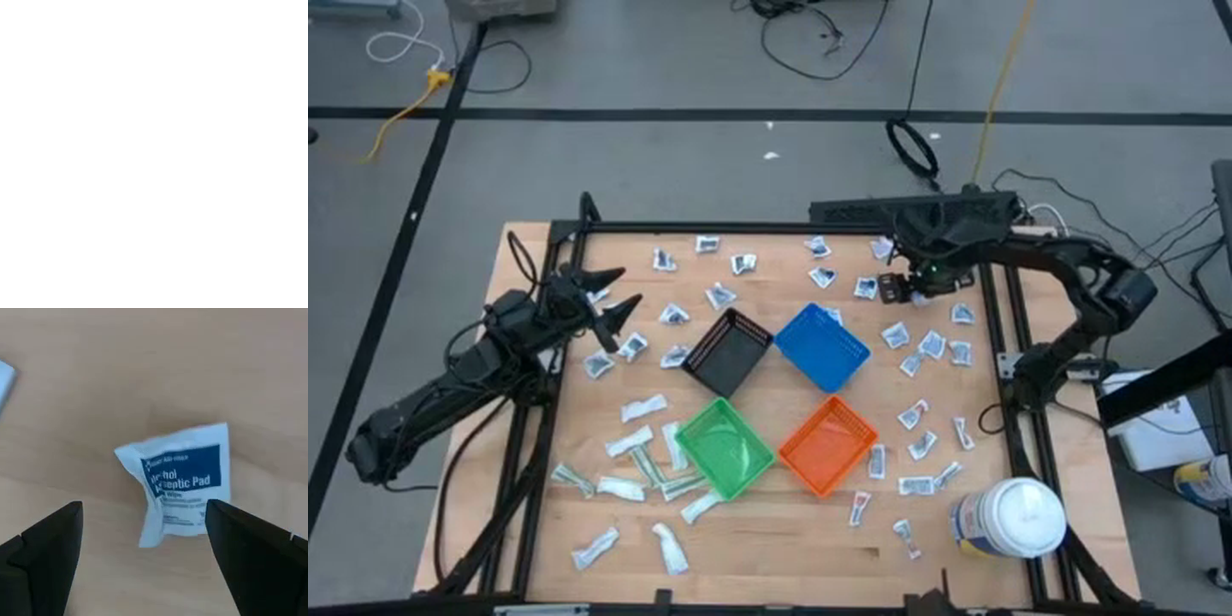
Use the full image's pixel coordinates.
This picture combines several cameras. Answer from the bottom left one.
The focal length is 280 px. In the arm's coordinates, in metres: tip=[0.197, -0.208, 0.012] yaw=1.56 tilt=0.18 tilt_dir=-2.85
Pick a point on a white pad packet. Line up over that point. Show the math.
White pad packet: at (184, 482)
Where the gripper would land: (142, 498)
Gap right in the image ≈ 0.018 m
Gap up in the image ≈ 0.008 m
Image right, in the arm's axes = (cos(yaw), sin(yaw)) = (cos(1.56), sin(1.56)) = (0.011, 1.000)
Image up, in the arm's axes = (-sin(yaw), cos(yaw)) = (-1.000, 0.011)
Move = gap right × image right + gap up × image up = 0.018 × (0.011, 1.000) + 0.008 × (-1.000, 0.011) = (-0.008, 0.018) m
Target = tip + move = (0.197, -0.208) + (-0.008, 0.018) = (0.189, -0.190) m
Distance to move = √((-0.008)² + 0.018²) = 0.01970 m
Already lined up (within 0.02 m)? 0.01970 < 0.02, so yes
